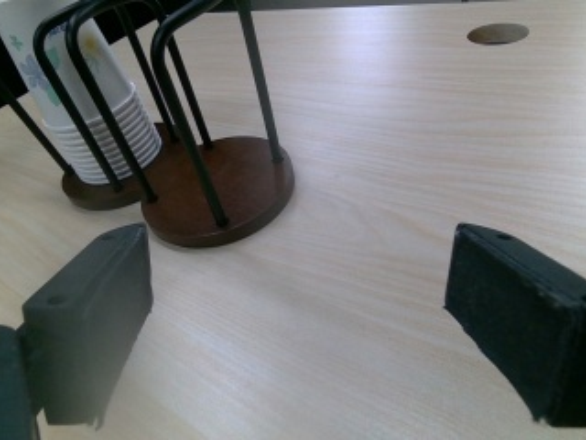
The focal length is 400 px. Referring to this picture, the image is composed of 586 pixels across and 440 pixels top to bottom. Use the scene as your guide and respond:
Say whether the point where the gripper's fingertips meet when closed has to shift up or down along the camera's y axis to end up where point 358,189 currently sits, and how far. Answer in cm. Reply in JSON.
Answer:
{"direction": "up", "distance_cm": 2.5}

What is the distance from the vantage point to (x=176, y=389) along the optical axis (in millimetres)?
178

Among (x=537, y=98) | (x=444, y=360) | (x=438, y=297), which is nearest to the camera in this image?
(x=444, y=360)

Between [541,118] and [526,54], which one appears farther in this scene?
[526,54]

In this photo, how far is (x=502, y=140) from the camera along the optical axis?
0.265 metres

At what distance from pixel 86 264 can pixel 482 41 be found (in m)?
0.400

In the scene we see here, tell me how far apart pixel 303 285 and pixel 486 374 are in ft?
0.292

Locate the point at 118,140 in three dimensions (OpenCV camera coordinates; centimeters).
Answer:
(-10.6, -4.9, 23.4)

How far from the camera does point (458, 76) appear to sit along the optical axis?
1.093 ft

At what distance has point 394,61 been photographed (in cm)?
37.4

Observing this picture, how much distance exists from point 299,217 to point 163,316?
0.320 feet

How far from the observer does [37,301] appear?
6.3cm

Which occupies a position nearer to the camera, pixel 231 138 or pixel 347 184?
pixel 347 184

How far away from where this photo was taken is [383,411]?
6.21 inches

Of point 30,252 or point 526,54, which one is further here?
point 526,54

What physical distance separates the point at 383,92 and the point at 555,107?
0.120 metres

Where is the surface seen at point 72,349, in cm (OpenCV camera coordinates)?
(-3.7, 2.2, 6.4)

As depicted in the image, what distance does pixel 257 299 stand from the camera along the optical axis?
20.7 centimetres

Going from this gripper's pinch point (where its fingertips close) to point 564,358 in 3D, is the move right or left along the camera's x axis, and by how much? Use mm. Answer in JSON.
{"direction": "right", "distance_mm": 43}

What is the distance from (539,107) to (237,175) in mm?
211

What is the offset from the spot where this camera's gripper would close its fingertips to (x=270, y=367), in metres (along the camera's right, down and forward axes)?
(-0.011, 0.060, 0.066)

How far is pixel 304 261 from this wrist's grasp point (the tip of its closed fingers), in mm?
109

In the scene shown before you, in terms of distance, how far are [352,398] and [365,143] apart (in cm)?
18.1

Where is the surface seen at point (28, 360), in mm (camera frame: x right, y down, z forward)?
(-45, 24, 63)

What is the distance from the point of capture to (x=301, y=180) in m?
0.272

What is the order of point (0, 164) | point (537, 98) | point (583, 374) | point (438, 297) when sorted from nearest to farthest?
point (583, 374), point (438, 297), point (537, 98), point (0, 164)

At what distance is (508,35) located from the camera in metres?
0.367
